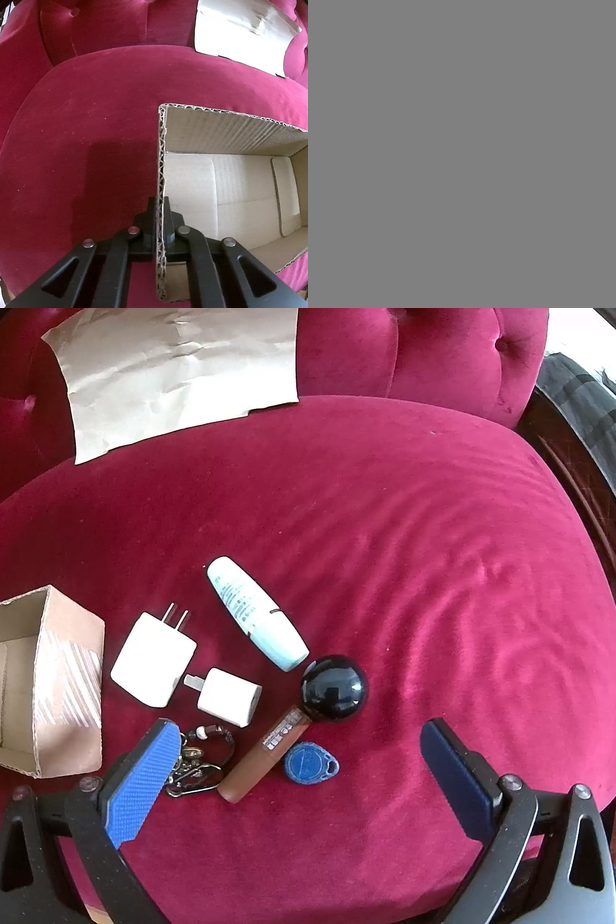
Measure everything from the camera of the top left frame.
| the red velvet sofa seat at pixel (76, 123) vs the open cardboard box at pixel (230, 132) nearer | the open cardboard box |
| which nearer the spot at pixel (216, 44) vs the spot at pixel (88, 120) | the spot at pixel (88, 120) |
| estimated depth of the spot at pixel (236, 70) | 9.1 inches |
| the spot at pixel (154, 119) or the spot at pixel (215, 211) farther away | the spot at pixel (154, 119) |
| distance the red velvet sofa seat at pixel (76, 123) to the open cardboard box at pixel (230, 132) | 6.9 inches |
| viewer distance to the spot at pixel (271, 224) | 4.4 inches |
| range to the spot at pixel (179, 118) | 4.1 inches |
